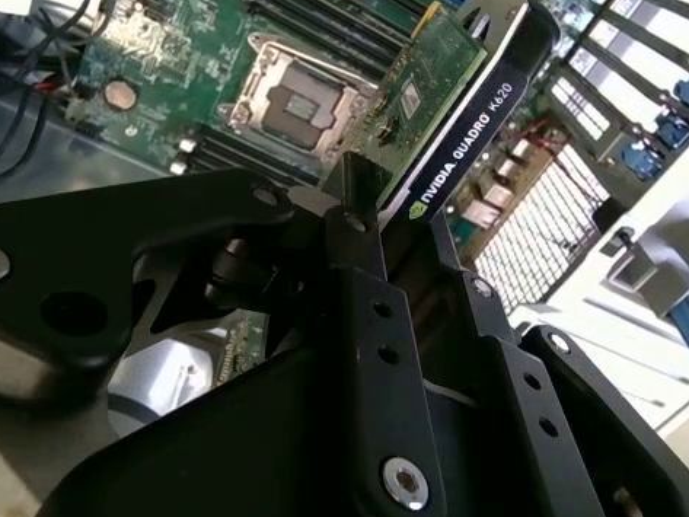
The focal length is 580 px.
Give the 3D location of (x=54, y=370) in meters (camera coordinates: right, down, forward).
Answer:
(-0.031, 0.012, 0.064)

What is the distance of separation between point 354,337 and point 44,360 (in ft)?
0.126

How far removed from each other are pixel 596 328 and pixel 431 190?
1.589 feet

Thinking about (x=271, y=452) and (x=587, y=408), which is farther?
(x=587, y=408)

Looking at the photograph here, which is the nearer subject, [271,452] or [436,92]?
[271,452]

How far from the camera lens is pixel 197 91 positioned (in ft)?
1.285

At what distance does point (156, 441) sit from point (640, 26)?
352 millimetres

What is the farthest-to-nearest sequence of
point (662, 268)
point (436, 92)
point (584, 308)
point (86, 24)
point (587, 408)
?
point (584, 308) > point (662, 268) > point (86, 24) > point (436, 92) > point (587, 408)

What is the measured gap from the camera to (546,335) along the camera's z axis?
11.2 cm

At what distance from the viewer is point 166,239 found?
0.287 ft

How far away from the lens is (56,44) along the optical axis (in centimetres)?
37.6

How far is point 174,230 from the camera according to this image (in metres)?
0.089

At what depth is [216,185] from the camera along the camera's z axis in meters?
0.105

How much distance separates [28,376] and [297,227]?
0.058m

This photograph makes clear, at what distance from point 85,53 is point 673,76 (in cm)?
35.6

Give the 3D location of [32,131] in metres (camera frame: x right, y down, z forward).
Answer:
(-0.208, -0.085, 0.384)

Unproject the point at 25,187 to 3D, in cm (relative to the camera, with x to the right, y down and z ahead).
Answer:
(-18.6, -4.2, 33.8)

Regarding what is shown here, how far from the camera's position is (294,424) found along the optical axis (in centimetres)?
7.5

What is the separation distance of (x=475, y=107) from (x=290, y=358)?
0.070m

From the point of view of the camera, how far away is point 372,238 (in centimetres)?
11.5

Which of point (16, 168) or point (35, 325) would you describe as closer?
point (35, 325)

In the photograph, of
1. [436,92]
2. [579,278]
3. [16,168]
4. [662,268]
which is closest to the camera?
[436,92]

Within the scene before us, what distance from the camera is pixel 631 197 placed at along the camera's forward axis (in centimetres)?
28.2
